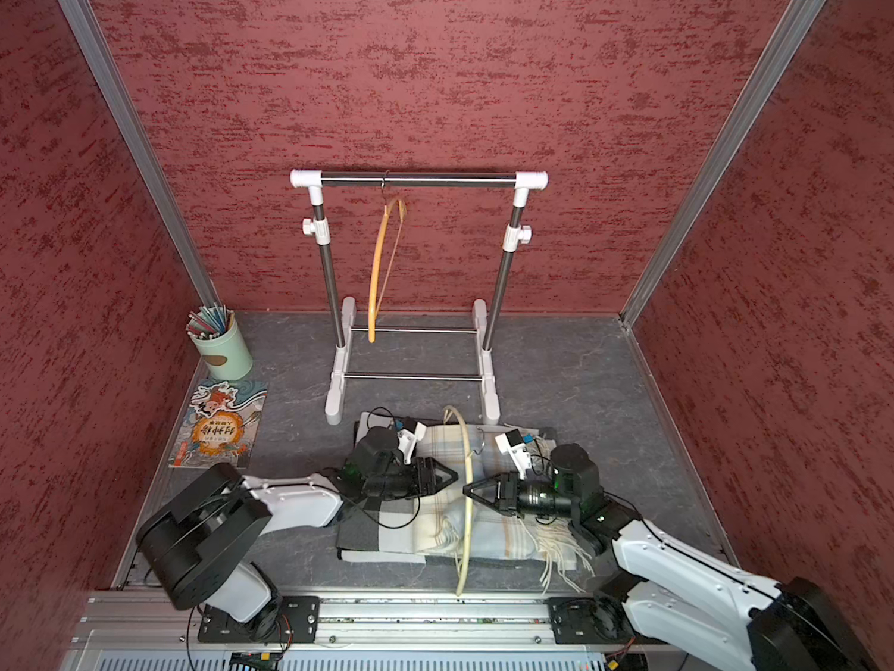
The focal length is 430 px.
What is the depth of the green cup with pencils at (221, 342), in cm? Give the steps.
Opposite edges: (200, 353), (242, 332)
Actual size ~ 11.3 cm
Apparent size = sqrt((242 - 200)**2 + (353 - 332)**2) = 47 px
Distance = focal length * actual size / apparent size = 430 * 11.3 / 47 = 103.4 cm
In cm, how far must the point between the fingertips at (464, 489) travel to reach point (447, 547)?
11.3
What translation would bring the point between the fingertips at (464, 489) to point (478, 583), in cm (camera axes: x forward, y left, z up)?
1.5, -2.9, -17.9
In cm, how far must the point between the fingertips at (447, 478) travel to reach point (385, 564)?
20.0
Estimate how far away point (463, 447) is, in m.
0.818
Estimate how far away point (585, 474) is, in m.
0.632
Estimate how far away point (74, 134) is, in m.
0.744
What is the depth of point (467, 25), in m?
0.734
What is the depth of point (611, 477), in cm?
93.1
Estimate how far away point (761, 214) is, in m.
0.817
